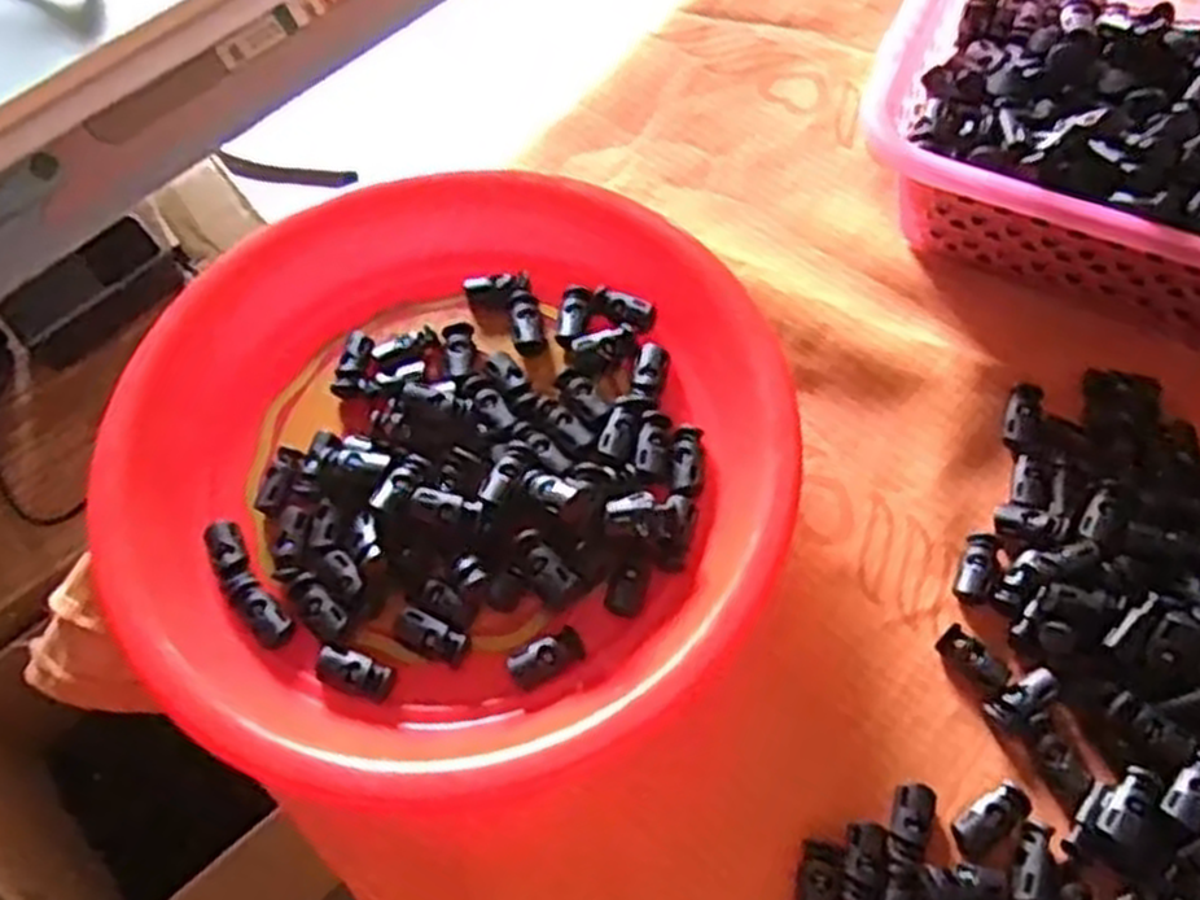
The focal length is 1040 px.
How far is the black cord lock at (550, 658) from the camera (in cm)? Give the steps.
Edges: (511, 676), (581, 639)
True size ≈ 2.8 cm
Size in the image = √((581 - 511)² + (676 - 639)²) = 79 px
Depth = focal length · true size / size in the image = 1040 · 2.8 / 79 = 36.9 cm
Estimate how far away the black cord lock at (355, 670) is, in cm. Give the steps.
Edges: (317, 658), (392, 688)
True size ≈ 2.8 cm
Size in the image = √((392 - 317)² + (688 - 658)²) = 81 px
Depth = focal length · true size / size in the image = 1040 · 2.8 / 81 = 36.0 cm
